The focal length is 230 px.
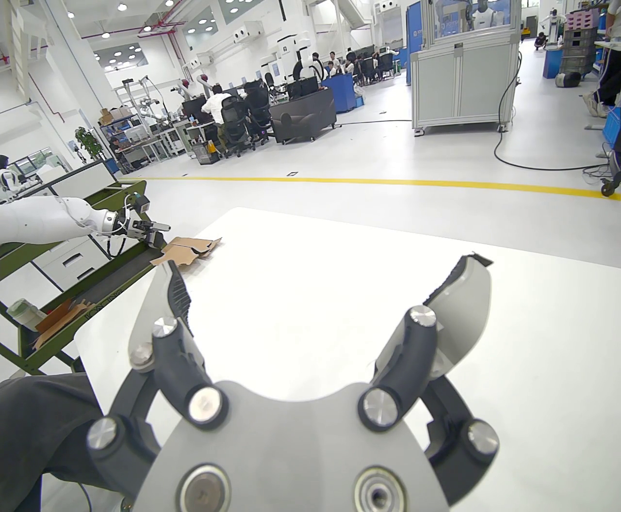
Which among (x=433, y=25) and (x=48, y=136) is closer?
(x=433, y=25)

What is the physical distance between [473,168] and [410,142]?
101.8 cm

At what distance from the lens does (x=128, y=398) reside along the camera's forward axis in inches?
2.68

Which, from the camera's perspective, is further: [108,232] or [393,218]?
[393,218]

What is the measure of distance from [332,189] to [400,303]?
2061 mm

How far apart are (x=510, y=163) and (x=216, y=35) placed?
7.625 metres

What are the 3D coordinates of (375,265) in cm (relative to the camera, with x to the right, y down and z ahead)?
(15.2, 3.6, 46.0)

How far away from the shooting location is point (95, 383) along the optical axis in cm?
42.7

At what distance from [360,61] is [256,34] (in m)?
3.085

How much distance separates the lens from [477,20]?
77.71 inches

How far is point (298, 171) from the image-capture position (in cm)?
299.5

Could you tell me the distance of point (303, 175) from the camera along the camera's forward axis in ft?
9.288

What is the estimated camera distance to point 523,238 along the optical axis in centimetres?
114.9

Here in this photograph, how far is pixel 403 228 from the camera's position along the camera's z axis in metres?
1.515

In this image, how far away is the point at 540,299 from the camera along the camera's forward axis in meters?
0.310

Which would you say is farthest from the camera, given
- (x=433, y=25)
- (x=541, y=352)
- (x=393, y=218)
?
(x=433, y=25)

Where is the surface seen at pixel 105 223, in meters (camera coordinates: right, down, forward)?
(-0.548, -0.070, 0.645)

